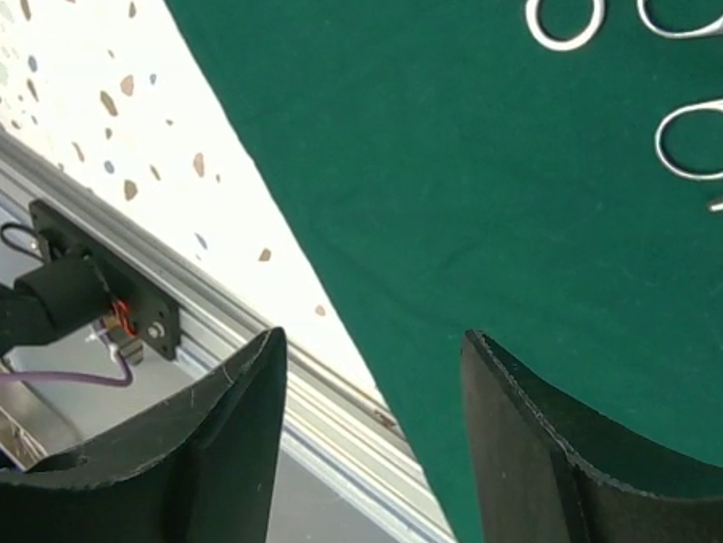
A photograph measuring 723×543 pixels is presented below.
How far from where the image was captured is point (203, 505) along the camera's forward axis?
0.080 metres

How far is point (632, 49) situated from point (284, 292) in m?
0.262

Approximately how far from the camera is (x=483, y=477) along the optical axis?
0.393 feet

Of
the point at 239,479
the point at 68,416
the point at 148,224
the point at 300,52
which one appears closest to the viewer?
the point at 239,479

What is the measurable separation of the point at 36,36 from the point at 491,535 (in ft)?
1.615

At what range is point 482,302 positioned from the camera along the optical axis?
30.7cm

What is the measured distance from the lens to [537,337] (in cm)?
29.5

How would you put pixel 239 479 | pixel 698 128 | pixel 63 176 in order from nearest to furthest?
pixel 239 479, pixel 698 128, pixel 63 176

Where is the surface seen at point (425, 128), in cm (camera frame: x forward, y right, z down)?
(28.1, 2.9, -6.4)

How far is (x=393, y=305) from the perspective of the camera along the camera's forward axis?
0.349 meters

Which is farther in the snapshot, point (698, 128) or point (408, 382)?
point (408, 382)

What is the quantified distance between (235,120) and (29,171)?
316mm

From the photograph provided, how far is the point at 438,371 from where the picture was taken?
0.350 m

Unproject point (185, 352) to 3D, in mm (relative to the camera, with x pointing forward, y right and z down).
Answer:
(540, -148, 68)

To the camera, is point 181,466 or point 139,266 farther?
point 139,266

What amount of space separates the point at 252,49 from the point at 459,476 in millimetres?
270

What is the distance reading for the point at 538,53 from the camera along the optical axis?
233 mm

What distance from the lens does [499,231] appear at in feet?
0.923

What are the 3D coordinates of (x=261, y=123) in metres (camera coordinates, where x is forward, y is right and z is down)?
(0.348, -0.055, -0.081)

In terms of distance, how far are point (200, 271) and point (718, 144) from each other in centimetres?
35.6

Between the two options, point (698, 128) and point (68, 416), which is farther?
point (68, 416)

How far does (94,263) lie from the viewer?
1.782ft

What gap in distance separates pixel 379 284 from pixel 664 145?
0.169 m
